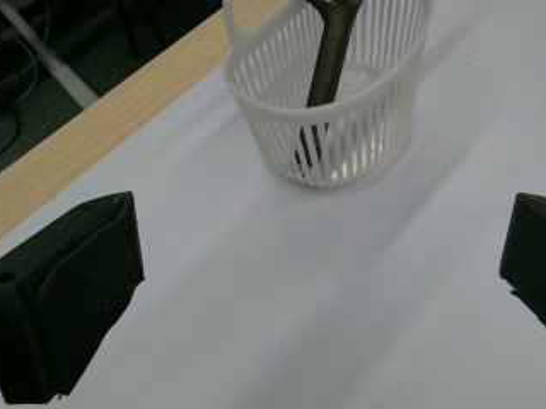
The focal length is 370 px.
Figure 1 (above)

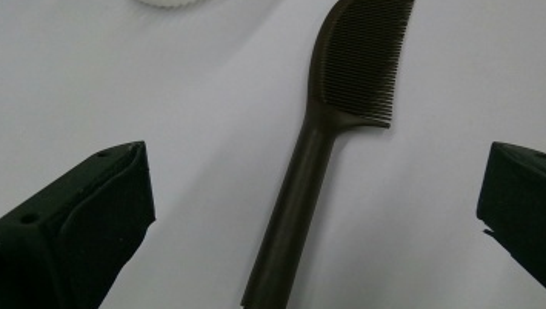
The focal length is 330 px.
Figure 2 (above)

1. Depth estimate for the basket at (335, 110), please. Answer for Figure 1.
about 19.1 centimeters
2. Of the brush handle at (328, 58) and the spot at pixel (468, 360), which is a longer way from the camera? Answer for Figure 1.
the brush handle at (328, 58)
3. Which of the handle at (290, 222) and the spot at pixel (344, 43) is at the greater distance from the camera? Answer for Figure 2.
the spot at pixel (344, 43)
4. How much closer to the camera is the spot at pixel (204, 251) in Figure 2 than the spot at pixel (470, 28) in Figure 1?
15.6 centimeters
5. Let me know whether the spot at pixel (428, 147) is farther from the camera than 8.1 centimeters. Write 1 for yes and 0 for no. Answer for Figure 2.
1
